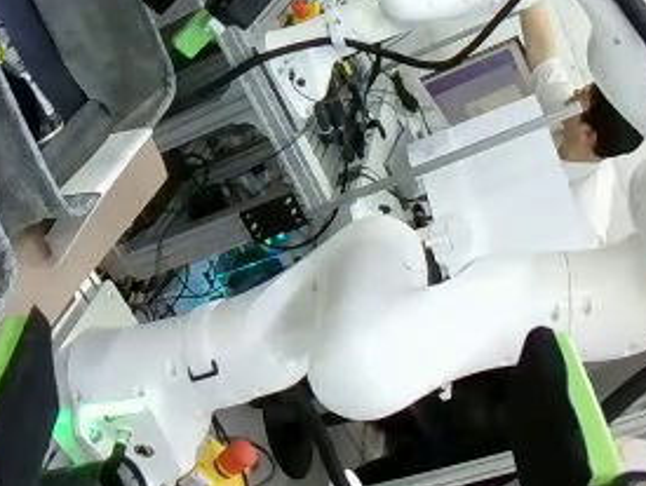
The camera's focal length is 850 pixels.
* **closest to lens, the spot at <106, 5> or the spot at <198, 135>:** The spot at <106, 5>
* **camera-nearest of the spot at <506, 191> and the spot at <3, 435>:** The spot at <3, 435>
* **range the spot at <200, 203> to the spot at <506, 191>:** 2.7 feet
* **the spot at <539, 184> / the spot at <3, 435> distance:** 6.4 feet
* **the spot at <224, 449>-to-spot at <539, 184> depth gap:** 3.1 feet
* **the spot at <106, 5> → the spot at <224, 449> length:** 1.8 feet
